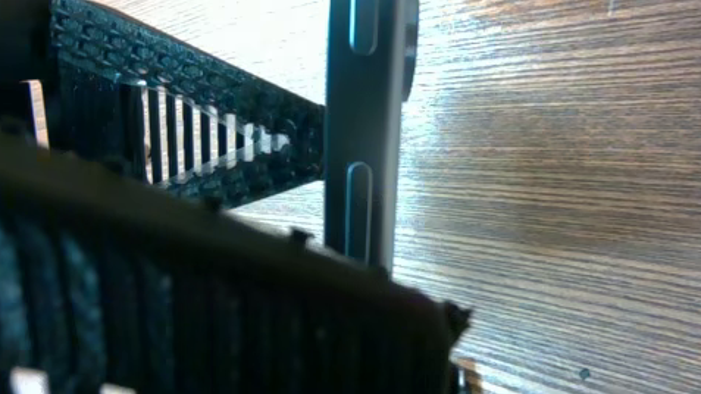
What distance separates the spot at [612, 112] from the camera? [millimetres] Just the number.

144

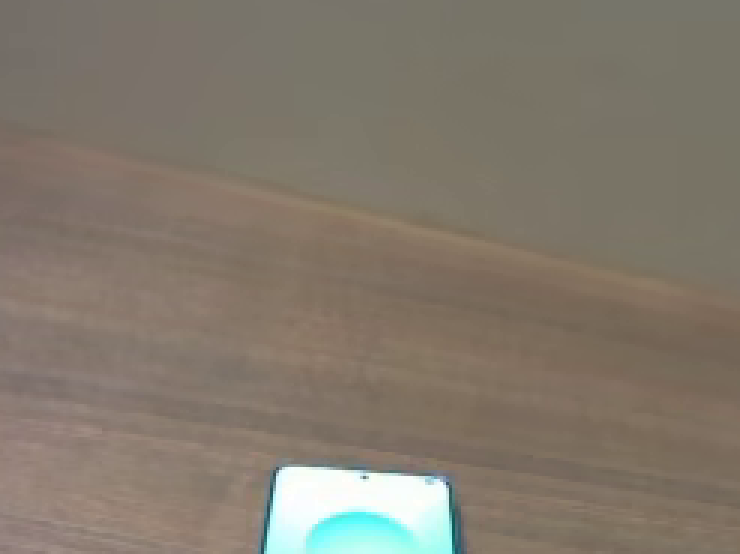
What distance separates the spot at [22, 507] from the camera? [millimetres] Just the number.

355

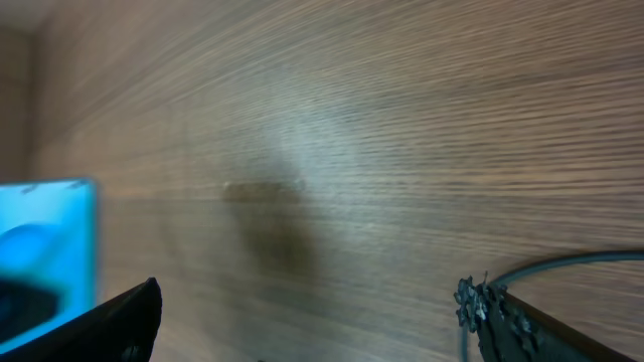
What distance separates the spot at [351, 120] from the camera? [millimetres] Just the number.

207

